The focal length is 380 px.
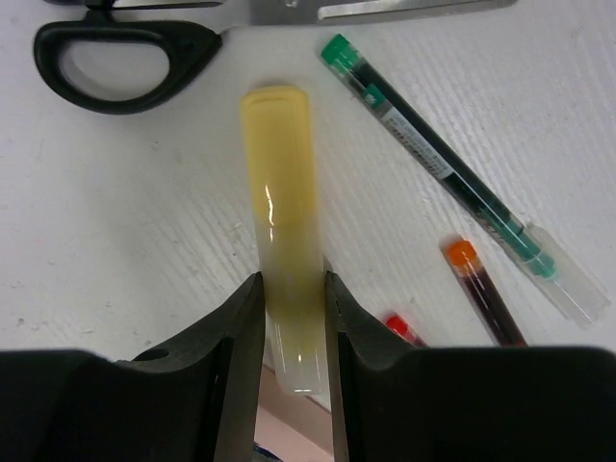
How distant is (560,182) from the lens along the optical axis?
0.438ft

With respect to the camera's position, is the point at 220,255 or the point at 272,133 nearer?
the point at 272,133

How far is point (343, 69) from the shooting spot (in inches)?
4.84

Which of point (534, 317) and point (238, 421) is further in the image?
point (534, 317)

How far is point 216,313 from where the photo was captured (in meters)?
0.10

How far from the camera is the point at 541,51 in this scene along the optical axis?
0.399ft

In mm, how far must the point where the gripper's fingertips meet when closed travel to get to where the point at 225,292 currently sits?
30

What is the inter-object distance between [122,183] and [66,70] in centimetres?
4.2

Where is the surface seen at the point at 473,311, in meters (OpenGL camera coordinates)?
(0.065, -0.031, -0.150)

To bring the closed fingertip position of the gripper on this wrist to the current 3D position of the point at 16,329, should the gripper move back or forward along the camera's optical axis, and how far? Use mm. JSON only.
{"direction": "forward", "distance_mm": 19}

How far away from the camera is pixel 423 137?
0.409ft

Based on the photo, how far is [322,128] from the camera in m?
0.13

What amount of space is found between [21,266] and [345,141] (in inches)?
5.64

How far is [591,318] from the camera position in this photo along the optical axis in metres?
0.15

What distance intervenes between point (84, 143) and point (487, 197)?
0.15 meters

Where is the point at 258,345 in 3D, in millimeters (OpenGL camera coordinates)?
(-16, -35, -118)

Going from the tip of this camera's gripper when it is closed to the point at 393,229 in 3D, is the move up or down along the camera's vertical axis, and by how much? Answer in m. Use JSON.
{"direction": "up", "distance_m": 0.021}

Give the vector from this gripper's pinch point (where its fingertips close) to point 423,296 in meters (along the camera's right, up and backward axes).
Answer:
(0.050, -0.006, -0.001)

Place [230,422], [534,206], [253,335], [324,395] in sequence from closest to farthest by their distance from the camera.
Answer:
[230,422] → [253,335] → [534,206] → [324,395]

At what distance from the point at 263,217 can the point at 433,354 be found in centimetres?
10.3

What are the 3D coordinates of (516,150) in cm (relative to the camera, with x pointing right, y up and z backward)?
(7.2, 2.9, -13.1)

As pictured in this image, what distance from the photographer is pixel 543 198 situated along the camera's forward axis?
136 mm

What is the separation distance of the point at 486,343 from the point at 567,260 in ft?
0.15

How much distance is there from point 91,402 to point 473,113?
0.437ft

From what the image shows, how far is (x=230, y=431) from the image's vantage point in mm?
77

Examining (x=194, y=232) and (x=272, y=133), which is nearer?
(x=272, y=133)

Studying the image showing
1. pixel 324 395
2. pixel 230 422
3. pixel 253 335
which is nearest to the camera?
pixel 230 422
